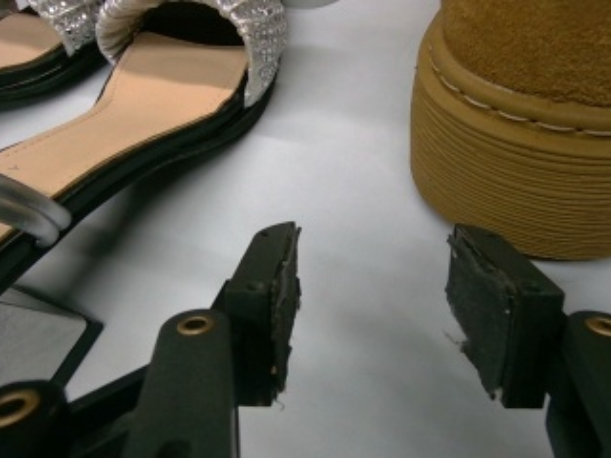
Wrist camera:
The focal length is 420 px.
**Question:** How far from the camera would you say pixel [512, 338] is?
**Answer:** 6 centimeters

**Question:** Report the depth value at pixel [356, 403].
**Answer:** 11 centimeters

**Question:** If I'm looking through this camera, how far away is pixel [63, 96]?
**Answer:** 23 centimeters

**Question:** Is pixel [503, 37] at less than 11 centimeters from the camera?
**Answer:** yes

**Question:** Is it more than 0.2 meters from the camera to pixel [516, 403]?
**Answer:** no

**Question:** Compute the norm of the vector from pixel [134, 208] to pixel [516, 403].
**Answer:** 15 centimeters

